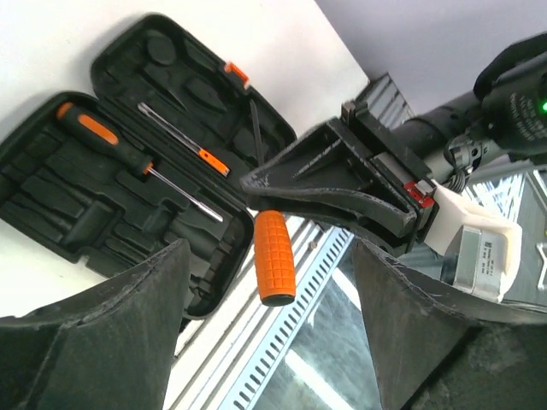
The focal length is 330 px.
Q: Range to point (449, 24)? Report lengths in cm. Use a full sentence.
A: From the lens, point (449, 24) is about 59.5 centimeters away.
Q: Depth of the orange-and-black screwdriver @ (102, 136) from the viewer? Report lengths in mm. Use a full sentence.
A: The range from the camera to the orange-and-black screwdriver @ (102, 136) is 330 millimeters.
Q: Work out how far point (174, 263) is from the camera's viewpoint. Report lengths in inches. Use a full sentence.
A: The estimated depth of point (174, 263) from the camera is 4.9 inches.
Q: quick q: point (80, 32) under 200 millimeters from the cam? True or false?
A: False.
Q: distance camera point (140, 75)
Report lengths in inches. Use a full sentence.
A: Along the camera's viewing axis, point (140, 75) is 15.4 inches out.
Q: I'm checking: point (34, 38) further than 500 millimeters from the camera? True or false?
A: False.
